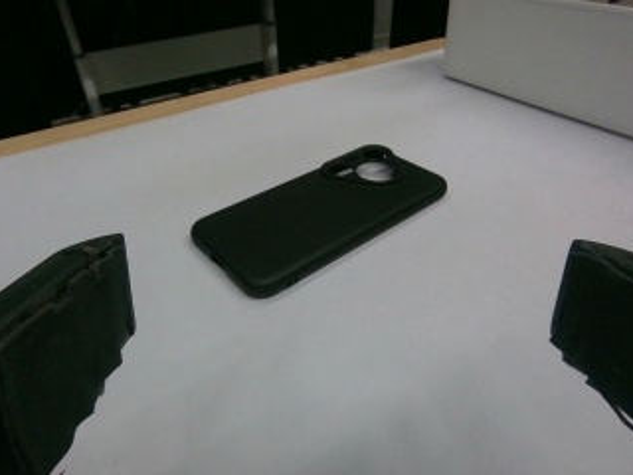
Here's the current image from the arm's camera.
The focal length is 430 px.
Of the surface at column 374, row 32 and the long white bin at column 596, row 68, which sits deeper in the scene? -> surface at column 374, row 32
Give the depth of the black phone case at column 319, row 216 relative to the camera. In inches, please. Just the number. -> 10.3
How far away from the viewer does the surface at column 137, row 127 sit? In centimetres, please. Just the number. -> 39.2
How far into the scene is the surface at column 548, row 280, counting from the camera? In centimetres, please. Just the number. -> 23.2
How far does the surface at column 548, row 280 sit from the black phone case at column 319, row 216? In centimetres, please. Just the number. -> 13.0
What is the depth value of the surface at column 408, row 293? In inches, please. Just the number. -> 8.8
